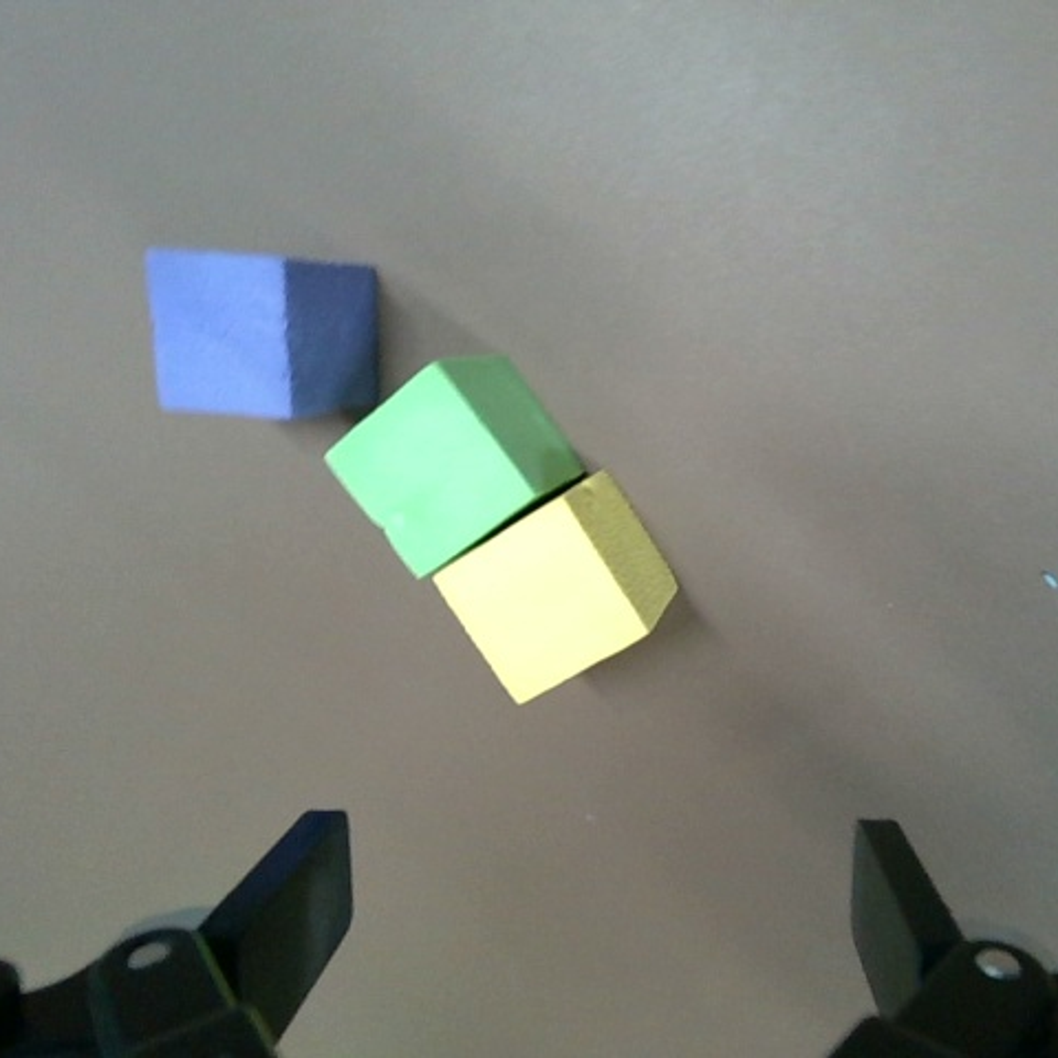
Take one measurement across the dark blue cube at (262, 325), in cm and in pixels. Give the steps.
True size ≈ 6.0 cm
Edge pixels: (257, 417), (267, 254)
Size in pixels = sqrt((267 - 257)^2 + (417 - 254)^2) = 163 px
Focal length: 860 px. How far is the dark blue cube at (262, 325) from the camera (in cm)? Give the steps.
Depth = focal length * true size / size in pixels = 860 * 6.0 / 163 = 31.7 cm
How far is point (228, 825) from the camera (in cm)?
45.9
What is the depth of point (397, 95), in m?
0.337
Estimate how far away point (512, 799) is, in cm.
41.2
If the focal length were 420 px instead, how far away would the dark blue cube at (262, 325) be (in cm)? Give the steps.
Depth = focal length * true size / size in pixels = 420 * 6.0 / 163 = 15.5 cm
